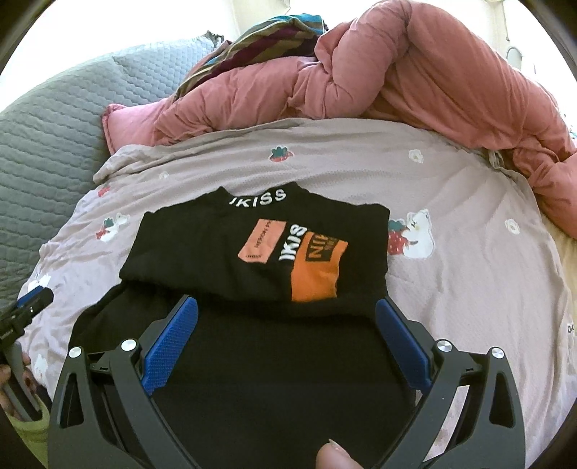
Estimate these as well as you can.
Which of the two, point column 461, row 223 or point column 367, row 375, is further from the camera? Point column 461, row 223.
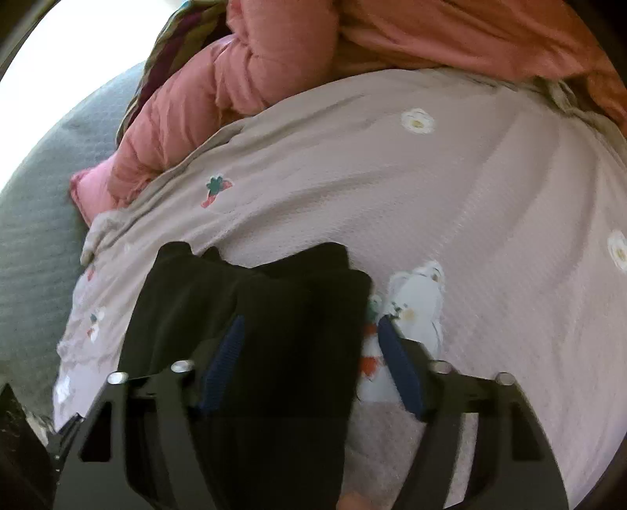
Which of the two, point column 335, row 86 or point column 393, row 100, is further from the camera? Point column 335, row 86.
